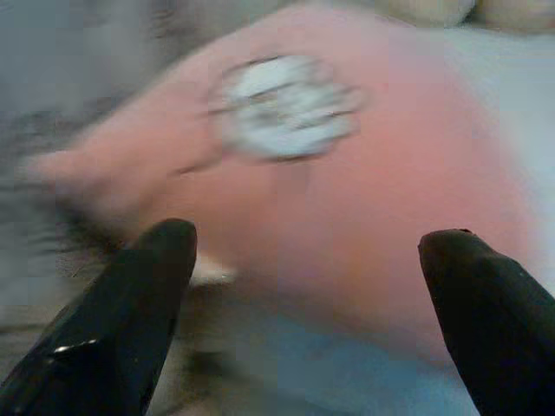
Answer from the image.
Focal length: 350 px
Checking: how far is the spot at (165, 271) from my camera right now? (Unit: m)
From the viewpoint of this photo, the spot at (165, 271) is 0.075 m away.
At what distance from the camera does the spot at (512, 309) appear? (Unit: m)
The camera is separated from the spot at (512, 309) by 0.064 m.
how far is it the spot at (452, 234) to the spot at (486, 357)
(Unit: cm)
The distance from the spot at (452, 234) to the spot at (486, 357) is 3.1 cm.
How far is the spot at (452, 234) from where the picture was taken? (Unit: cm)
The spot at (452, 234) is at a depth of 9.2 cm.
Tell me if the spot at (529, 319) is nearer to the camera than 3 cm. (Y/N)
N
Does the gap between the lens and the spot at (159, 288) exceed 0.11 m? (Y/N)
N
